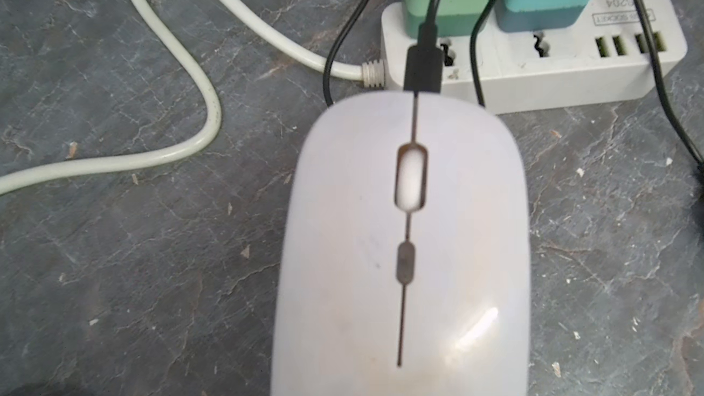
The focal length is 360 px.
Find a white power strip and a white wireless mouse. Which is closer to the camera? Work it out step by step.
White power strip: pixel (583, 64), depth ≈ 18.2 cm
White wireless mouse: pixel (400, 345), depth ≈ 7.6 cm
Depths: 7.6 < 18.2
Closer to the camera: white wireless mouse
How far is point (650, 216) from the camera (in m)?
0.196
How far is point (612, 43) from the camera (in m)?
0.186
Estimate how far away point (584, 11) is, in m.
0.190
